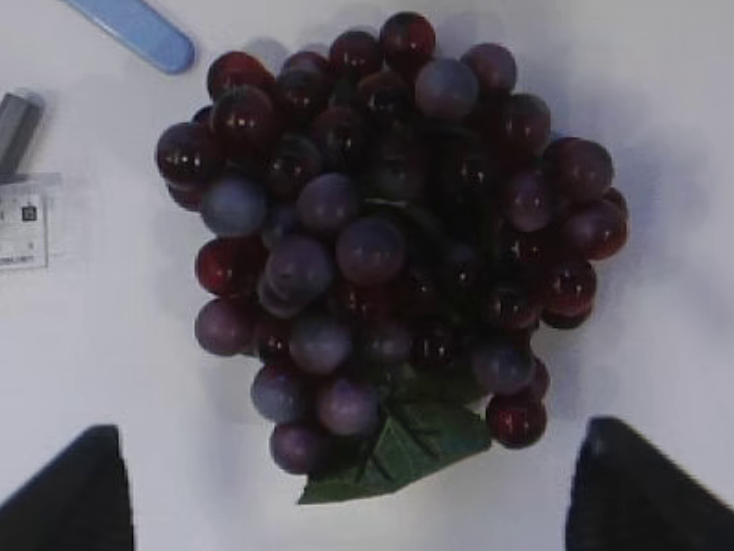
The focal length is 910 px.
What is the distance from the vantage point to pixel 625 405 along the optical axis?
30.6cm

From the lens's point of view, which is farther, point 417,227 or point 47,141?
point 47,141

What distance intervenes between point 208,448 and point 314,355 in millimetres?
75

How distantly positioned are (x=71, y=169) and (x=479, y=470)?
6.88 inches

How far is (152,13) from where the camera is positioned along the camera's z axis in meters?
0.315

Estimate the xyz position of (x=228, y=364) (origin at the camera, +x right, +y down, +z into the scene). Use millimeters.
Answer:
(-47, 31, 312)

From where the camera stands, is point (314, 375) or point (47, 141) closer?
point (314, 375)

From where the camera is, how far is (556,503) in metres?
0.305

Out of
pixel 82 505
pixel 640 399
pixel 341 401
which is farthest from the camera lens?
pixel 640 399

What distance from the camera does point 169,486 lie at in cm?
31.1

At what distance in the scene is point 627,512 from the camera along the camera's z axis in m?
0.099

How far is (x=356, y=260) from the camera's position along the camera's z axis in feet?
0.785

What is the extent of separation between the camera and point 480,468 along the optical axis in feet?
1.006

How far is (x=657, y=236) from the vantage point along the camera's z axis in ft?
1.011

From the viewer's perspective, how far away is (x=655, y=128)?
0.310m

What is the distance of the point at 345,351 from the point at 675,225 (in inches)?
4.97

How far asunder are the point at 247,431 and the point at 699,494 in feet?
0.747

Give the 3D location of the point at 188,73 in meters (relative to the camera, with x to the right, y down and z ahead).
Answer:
(-0.063, -0.071, 0.318)

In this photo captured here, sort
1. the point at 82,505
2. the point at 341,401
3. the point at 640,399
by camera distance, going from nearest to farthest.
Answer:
the point at 82,505
the point at 341,401
the point at 640,399

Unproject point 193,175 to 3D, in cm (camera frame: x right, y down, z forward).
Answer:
(-4.7, -2.7, 24.5)

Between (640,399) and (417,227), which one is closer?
(417,227)

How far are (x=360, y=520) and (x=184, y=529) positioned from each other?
0.060 metres

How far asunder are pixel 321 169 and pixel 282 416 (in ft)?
0.238
